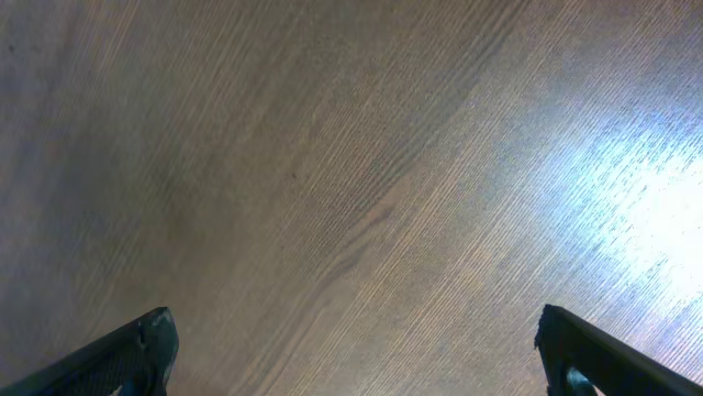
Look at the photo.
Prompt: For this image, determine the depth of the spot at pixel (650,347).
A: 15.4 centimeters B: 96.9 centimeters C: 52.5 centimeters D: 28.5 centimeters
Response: D

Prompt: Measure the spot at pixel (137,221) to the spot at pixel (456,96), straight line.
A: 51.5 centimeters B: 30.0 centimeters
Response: B

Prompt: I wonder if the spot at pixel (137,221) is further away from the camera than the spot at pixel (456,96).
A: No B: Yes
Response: B

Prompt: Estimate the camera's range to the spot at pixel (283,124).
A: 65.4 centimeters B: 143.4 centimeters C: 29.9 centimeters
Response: C

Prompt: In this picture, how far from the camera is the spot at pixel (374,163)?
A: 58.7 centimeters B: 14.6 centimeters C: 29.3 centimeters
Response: C

